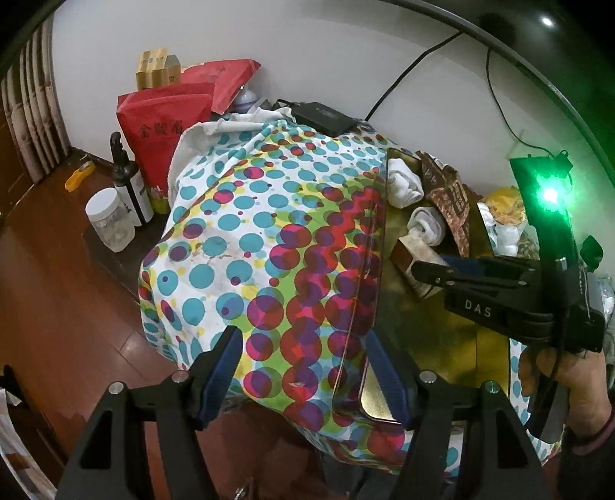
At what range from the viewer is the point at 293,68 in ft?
1.280

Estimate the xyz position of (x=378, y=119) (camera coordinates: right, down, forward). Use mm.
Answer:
(163, -313, 419)

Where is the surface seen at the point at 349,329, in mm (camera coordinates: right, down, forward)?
(40, 56, 195)

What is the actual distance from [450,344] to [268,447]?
2.351ft

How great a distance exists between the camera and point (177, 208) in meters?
0.280

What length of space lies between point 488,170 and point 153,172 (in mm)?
674

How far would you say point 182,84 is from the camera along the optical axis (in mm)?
249

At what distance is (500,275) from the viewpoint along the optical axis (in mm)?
155

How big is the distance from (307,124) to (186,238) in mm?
319

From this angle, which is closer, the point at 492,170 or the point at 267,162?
the point at 267,162

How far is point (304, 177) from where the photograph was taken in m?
0.304

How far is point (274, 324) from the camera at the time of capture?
0.190 metres

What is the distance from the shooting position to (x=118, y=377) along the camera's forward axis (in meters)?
0.600

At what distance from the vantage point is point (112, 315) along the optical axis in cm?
71.2

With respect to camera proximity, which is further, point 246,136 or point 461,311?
point 246,136

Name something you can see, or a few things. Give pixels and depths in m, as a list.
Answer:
- dotted cloth [246, 246]: 0.228 m

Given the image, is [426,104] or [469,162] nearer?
[426,104]

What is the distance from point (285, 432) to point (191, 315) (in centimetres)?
69.8
